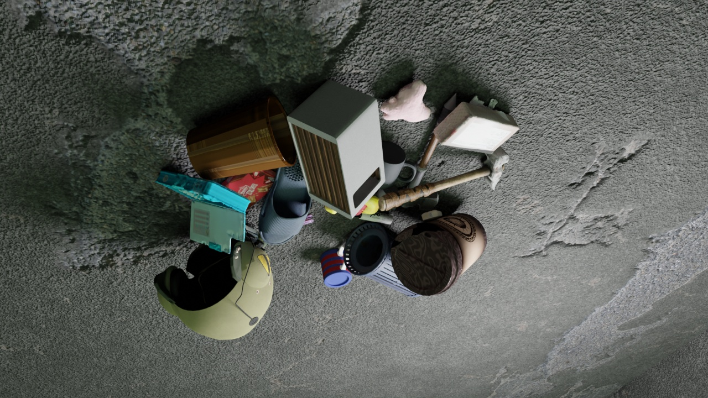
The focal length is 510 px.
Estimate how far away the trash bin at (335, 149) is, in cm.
97.1
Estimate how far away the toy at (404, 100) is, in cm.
98.2
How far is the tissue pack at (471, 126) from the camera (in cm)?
104.7
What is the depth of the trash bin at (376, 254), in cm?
134.0
